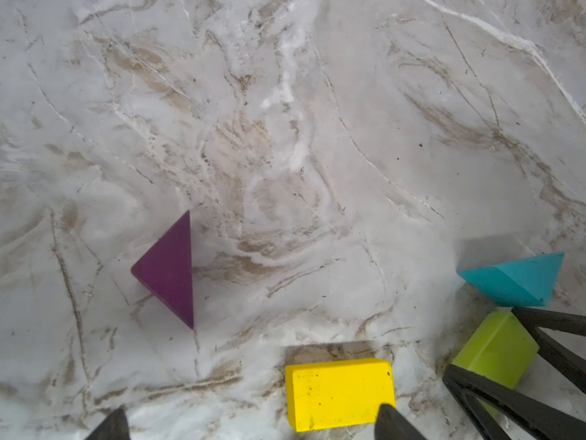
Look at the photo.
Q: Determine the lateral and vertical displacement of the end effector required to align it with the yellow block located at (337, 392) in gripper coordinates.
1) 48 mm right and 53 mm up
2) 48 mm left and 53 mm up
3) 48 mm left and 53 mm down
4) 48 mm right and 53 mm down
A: 4
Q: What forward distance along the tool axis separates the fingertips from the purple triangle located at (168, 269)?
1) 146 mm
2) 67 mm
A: 2
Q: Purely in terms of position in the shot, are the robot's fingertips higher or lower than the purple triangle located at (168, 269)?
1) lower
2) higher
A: 1
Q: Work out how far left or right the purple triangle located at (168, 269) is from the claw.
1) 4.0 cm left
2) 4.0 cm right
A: 1
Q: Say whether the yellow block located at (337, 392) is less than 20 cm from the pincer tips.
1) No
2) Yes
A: 2
